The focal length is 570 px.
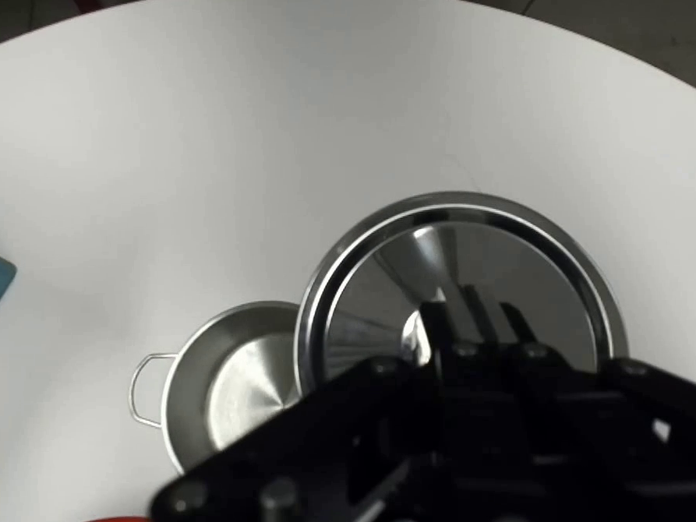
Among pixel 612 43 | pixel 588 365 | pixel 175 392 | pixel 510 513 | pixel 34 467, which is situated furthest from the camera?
pixel 612 43

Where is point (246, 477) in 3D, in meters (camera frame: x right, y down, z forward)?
(-0.016, 0.034, 0.090)

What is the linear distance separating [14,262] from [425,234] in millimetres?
282

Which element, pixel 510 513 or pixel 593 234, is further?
pixel 593 234

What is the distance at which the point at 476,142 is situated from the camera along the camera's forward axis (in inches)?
14.41

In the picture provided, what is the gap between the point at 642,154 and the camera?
360mm

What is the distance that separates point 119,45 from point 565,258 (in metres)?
0.342

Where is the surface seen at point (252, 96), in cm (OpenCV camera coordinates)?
(-6.3, -10.9, 38.1)

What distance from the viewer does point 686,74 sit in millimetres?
1227

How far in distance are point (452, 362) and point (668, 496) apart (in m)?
0.052

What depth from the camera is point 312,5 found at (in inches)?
15.69

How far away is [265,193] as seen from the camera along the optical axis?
362 mm

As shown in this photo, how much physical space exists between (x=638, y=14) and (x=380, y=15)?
113.9 cm

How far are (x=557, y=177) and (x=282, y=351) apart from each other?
0.201m

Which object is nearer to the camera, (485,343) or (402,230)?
(485,343)

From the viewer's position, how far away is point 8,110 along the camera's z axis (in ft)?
1.265

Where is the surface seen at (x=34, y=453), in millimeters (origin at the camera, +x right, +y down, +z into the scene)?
(-177, 109, 327)

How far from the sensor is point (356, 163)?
1.198ft

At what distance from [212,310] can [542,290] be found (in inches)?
8.38

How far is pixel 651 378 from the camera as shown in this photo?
0.118 m

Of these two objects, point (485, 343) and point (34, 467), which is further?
point (34, 467)

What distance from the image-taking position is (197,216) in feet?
1.180

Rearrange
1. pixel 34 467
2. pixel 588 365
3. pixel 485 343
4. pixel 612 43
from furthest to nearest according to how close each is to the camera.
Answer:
pixel 612 43 > pixel 34 467 > pixel 588 365 > pixel 485 343
